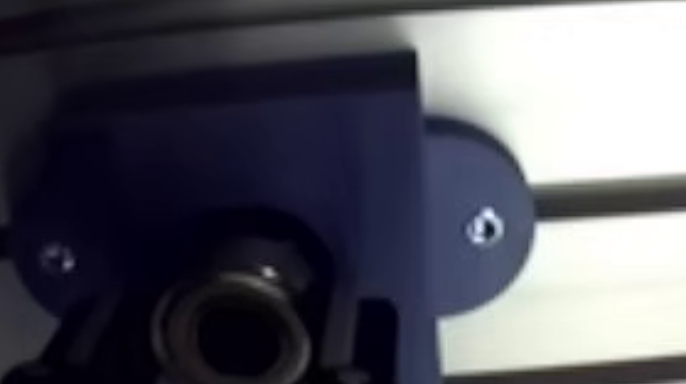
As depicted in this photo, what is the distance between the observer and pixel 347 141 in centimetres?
17.6

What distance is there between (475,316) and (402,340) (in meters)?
0.034

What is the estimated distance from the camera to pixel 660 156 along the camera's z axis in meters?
0.201

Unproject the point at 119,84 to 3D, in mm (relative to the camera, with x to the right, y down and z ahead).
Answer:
(-47, -23, 195)

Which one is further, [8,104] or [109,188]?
[8,104]

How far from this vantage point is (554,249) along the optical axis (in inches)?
8.38

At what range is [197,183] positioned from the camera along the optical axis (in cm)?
18.1

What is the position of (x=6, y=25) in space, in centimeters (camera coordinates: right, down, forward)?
(-7.7, -3.8, 20.4)

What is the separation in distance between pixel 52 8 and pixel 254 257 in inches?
3.04

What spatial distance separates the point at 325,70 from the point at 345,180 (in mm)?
24

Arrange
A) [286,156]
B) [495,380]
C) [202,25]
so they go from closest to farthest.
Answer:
[286,156] < [202,25] < [495,380]

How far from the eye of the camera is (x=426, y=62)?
195 mm

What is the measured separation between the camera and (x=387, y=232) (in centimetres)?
18.4

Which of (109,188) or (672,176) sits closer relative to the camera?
(109,188)

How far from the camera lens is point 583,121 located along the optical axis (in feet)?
0.652

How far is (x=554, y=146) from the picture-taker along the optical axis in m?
0.201

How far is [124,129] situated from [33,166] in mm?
45

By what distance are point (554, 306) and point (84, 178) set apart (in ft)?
0.366

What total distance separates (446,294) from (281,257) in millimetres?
47

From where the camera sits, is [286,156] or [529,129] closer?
[286,156]

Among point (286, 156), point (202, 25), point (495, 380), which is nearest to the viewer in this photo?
point (286, 156)

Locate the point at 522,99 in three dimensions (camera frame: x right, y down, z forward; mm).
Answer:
(38, -20, 198)

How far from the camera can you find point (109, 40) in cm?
19.8
